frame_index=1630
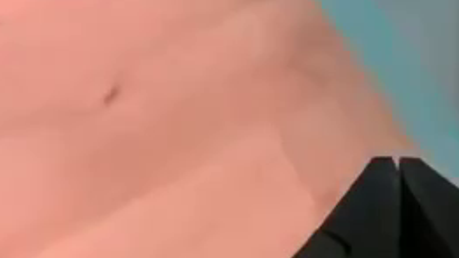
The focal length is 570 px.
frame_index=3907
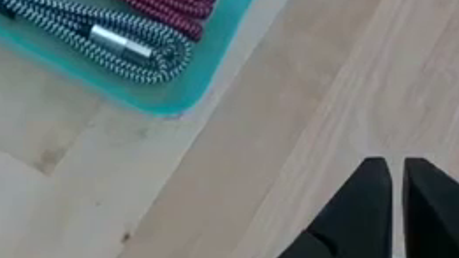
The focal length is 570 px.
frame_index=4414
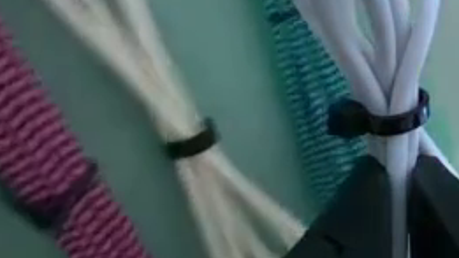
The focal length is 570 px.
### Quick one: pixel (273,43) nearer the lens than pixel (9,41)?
no

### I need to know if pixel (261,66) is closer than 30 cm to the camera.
yes

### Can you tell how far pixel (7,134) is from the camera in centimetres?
Around 11.6 cm.

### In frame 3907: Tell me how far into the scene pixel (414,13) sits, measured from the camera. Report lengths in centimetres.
About 34.1 cm.

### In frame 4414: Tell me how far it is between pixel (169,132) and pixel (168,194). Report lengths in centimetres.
It's about 1.7 cm.

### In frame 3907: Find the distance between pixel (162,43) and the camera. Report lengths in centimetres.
Maybe 28.5 cm.

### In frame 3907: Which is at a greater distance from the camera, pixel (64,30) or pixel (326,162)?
Probably pixel (326,162).

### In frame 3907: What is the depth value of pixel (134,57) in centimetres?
About 28.0 cm from the camera.

